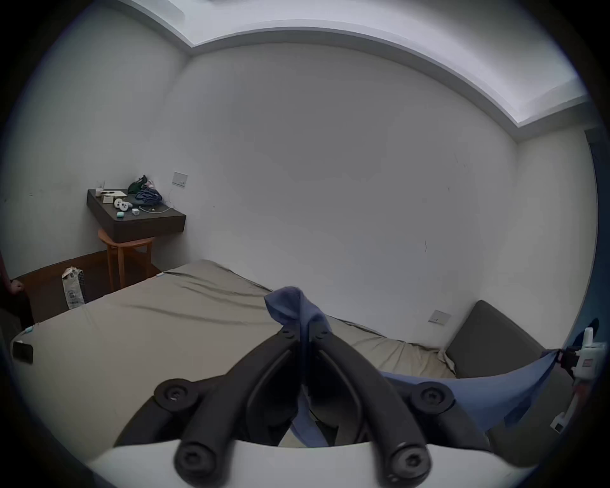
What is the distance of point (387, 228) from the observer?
37.59 inches

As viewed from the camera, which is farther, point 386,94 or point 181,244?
point 181,244

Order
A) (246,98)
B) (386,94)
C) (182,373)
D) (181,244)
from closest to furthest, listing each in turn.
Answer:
1. (182,373)
2. (386,94)
3. (246,98)
4. (181,244)

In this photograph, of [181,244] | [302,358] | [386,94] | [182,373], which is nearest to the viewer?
[302,358]

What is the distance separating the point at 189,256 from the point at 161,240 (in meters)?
0.399

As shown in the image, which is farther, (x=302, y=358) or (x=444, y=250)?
(x=444, y=250)

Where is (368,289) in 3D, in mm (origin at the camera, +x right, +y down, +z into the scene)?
(382, 273, 1035)

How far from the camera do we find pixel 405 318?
101.6 cm

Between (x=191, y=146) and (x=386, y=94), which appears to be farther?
(x=191, y=146)

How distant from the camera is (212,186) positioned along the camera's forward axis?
1112 mm

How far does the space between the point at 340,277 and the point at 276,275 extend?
1.320 ft

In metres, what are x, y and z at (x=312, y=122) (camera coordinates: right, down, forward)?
(0.042, -0.738, 0.927)

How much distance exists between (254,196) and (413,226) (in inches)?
38.40

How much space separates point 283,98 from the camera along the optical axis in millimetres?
922

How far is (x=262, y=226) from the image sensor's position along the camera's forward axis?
109.3cm

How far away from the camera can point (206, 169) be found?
1100mm

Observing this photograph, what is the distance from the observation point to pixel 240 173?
1.060 metres

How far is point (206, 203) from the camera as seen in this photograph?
1141 millimetres

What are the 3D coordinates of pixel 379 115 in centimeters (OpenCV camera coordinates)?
(44.7, -77.5, 84.2)

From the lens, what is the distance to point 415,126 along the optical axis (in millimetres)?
808

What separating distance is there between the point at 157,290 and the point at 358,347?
108.8cm

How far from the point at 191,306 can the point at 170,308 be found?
0.105 meters

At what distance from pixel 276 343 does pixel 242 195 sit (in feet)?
3.706
